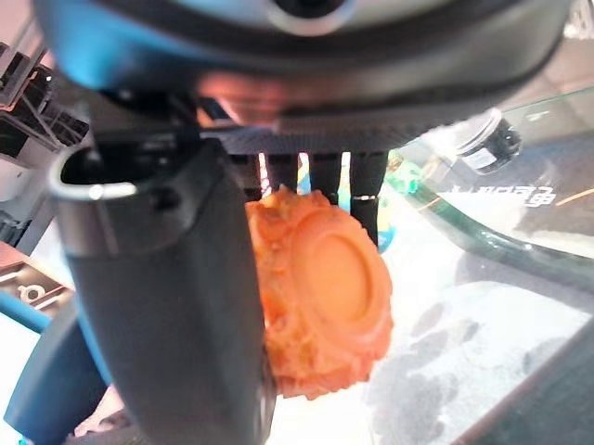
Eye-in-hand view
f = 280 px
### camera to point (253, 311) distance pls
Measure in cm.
6.7 centimeters.

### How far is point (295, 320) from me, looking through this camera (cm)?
8.6 centimeters.

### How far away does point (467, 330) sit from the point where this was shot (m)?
0.291 meters.

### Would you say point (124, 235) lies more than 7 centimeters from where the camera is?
No.

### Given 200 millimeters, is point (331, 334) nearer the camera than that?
Yes.

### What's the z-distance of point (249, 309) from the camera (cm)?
6.4 centimeters.

